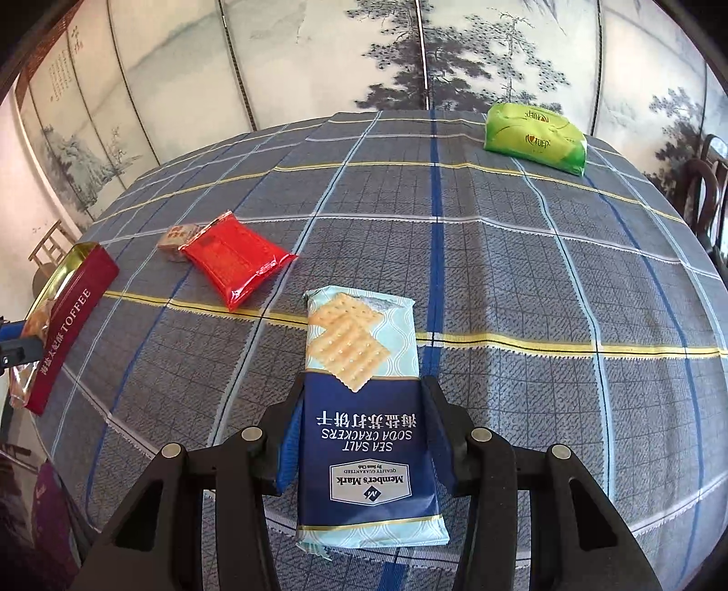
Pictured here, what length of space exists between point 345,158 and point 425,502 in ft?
1.138

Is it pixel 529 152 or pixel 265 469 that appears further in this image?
pixel 529 152

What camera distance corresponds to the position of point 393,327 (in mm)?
131

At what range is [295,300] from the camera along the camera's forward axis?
0.580 ft

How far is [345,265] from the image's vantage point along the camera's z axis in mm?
189

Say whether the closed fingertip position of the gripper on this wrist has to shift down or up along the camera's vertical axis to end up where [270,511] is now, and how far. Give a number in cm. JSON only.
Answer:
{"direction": "down", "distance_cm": 5.8}

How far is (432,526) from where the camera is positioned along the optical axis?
73 mm

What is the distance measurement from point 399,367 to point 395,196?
6.92 inches

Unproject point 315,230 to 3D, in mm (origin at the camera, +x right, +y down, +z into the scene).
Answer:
(-40, -63, 220)

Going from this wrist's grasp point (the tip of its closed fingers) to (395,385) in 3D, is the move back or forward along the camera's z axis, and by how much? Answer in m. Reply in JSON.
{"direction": "back", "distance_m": 0.019}

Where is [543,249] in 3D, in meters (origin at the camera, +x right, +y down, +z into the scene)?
(0.133, -0.044, 0.176)

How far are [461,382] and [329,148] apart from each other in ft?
1.149

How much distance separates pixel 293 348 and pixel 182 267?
162 mm

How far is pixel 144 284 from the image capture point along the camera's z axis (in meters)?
0.223

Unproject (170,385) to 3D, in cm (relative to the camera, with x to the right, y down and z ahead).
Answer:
(-12.8, 5.1, 14.8)

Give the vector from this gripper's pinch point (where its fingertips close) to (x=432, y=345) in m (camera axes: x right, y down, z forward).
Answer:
(0.035, -0.017, 0.014)

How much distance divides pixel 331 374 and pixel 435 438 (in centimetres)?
4.7

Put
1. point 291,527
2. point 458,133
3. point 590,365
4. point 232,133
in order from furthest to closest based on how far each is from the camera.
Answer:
point 232,133 > point 458,133 > point 590,365 > point 291,527

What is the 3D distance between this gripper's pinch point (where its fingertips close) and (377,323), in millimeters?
30

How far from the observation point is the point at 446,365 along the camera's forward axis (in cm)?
13.6

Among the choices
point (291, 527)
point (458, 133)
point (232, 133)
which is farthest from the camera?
point (232, 133)

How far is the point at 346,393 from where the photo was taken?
0.104m

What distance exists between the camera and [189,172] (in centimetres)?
43.4

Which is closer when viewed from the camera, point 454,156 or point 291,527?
point 291,527

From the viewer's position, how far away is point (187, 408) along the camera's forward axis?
13.7 cm
